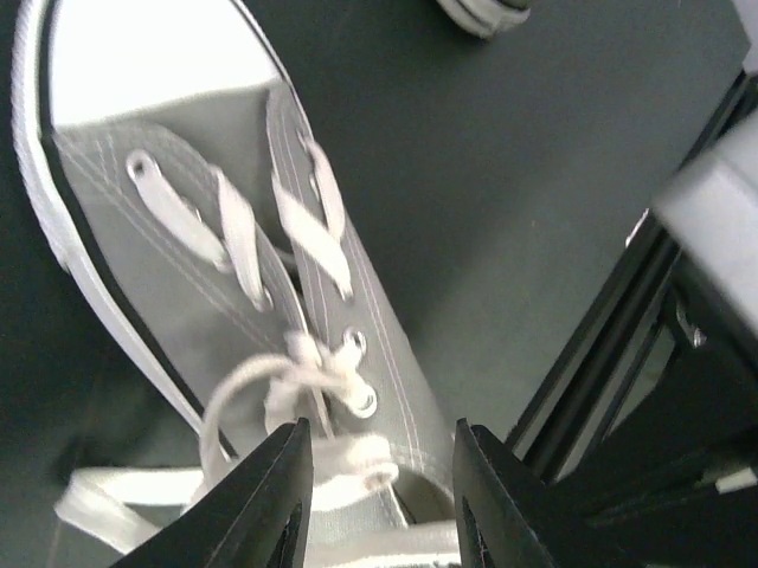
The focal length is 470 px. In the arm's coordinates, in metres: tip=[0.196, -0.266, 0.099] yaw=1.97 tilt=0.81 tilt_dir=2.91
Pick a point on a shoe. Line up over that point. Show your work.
Shoe: pixel (482, 18)
Going straight down, the gripper lands at: (335, 435)
Offset right in the picture ~ 0.103 m
Offset up in the picture ~ 0.198 m
Picture right, in the arm's axes = (cos(yaw), sin(yaw)) = (cos(1.97), sin(1.97)) = (-0.389, 0.921)
Picture up, in the arm's axes = (-sin(yaw), cos(yaw)) = (-0.921, -0.389)
Move = offset right * picture right + offset up * picture up = 0.103 * (-0.389, 0.921) + 0.198 * (-0.921, -0.389) = (-0.222, 0.018) m
Goal = tip + move = (0.196, -0.266) + (-0.222, 0.018) = (-0.026, -0.248) m
Distance to move = sqrt((-0.222)**2 + 0.018**2) = 0.223 m
Lined up already (within 0.02 m)? 0.223 >= 0.02, so no
